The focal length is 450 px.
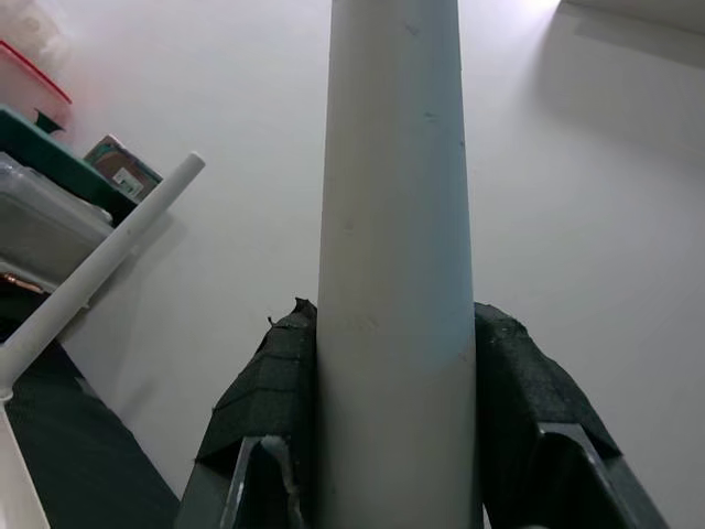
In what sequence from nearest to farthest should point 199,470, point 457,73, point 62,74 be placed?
point 199,470
point 457,73
point 62,74

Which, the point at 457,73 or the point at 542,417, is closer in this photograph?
the point at 542,417

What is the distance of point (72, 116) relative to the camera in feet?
2.971

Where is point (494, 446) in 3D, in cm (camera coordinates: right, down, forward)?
(2.3, 3.0, 7.4)

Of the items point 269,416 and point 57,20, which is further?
point 57,20

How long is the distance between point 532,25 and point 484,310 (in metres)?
0.959

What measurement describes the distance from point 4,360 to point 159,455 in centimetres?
30.2

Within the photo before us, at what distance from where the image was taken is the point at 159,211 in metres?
0.536

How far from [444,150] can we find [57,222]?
643 mm

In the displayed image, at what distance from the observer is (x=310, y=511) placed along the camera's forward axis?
0.072 meters

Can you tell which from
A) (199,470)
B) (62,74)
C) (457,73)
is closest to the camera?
(199,470)

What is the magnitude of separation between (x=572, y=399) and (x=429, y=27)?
7.0 cm

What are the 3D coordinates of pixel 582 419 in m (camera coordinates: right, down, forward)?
(0.032, 0.022, 0.063)

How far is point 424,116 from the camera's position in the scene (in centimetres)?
8.1

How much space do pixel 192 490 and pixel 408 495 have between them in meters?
0.033

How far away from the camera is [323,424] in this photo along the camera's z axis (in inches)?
3.06

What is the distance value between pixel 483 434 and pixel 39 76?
111.0cm

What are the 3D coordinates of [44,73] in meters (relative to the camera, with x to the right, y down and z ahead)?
(-0.662, -0.410, 0.947)

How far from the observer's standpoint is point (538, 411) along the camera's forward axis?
0.064 m

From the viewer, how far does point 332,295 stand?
81 millimetres

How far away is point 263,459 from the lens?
0.200 ft

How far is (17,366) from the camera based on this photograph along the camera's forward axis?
47.6cm
